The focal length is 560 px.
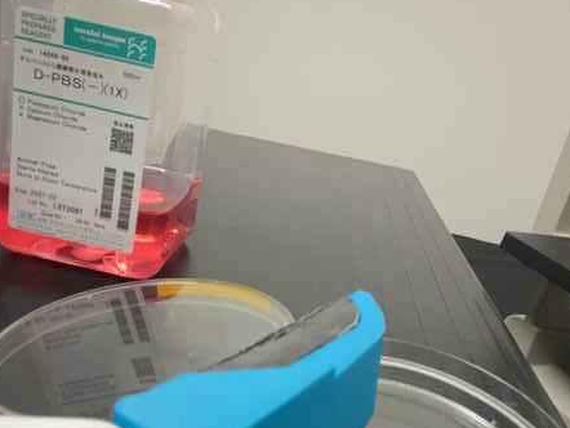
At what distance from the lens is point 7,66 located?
0.245 metres

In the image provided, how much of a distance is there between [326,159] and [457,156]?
0.428m

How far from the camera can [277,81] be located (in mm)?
1139

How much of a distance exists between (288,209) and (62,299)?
0.896 ft

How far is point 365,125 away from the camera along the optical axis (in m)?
1.142

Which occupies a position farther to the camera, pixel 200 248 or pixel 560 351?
pixel 560 351

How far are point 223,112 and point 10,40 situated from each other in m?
0.936

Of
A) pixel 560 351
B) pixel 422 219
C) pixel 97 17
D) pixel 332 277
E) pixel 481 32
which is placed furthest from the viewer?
pixel 481 32

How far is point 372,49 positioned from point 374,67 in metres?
0.034

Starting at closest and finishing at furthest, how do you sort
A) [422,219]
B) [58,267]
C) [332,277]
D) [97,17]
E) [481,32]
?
[97,17] < [58,267] < [332,277] < [422,219] < [481,32]

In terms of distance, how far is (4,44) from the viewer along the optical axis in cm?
24.3

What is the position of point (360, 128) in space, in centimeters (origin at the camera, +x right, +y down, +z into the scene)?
(15.2, -17.3, 114.5)

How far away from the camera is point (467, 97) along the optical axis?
3.651 feet

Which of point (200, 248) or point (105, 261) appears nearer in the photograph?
point (105, 261)

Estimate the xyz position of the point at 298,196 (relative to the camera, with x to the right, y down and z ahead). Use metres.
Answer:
(0.013, -0.016, 0.534)

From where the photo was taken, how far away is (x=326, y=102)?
3.737 ft

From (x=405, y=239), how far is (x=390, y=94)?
0.736 meters

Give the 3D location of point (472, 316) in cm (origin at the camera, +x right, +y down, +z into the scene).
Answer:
(10.2, 5.6, 30.5)

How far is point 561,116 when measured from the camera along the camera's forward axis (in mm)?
1113

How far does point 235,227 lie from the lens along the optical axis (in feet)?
1.296

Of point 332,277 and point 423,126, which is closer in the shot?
point 332,277

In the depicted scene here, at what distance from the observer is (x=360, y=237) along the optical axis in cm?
42.3

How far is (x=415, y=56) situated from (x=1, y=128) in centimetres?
96.5
